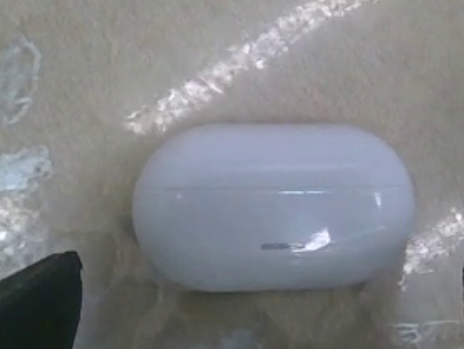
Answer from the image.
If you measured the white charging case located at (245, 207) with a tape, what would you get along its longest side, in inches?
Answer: close to 2.6 in
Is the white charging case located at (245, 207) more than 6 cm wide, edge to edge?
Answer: No.
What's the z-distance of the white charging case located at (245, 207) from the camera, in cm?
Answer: I'd say 14.7 cm.
